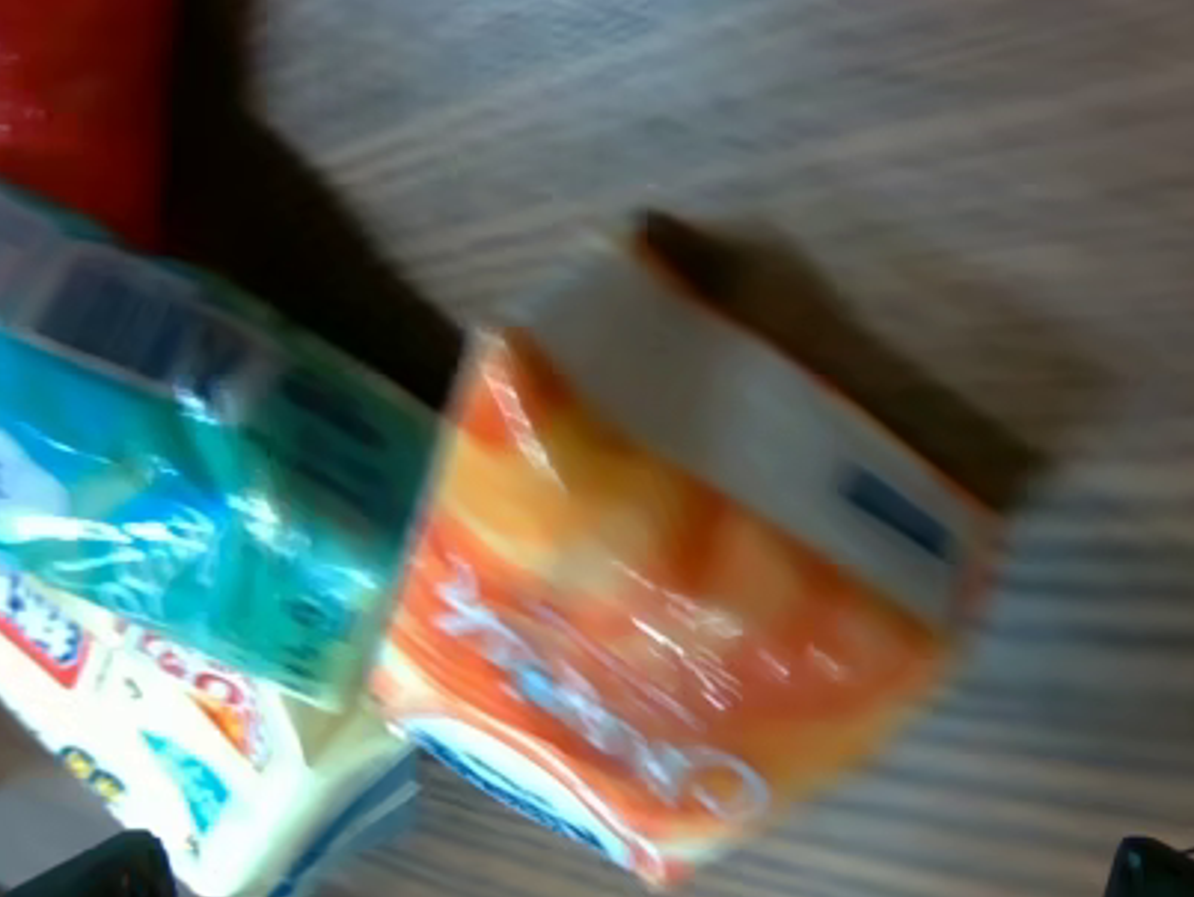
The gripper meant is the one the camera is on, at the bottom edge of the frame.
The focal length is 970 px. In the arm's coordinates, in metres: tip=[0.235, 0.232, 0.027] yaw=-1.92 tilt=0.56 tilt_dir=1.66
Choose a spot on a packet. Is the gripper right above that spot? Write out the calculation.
Packet: pixel (690, 598)
Where the gripper would land: (693, 791)
Offset right in the image ≈ -0.001 m
Offset up in the image ≈ 0.027 m
Image right, in the arm's axes = (cos(yaw), sin(yaw)) = (cos(-1.92), sin(-1.92)) = (-0.342, -0.940)
Image up, in the arm's axes = (-sin(yaw), cos(yaw)) = (0.940, -0.342)
Move = offset right × image right + offset up × image up = -0.001 × (-0.342, -0.940) + 0.027 × (0.940, -0.342) = (0.026, -0.008) m
Target = tip + move = (0.235, 0.232) + (0.026, -0.008) = (0.261, 0.224) m
Length of the move = √(0.026² + (-0.008)²) = 0.027 m
Lined up (within 0.02 m)? 0.027 ≥ 0.02, so no
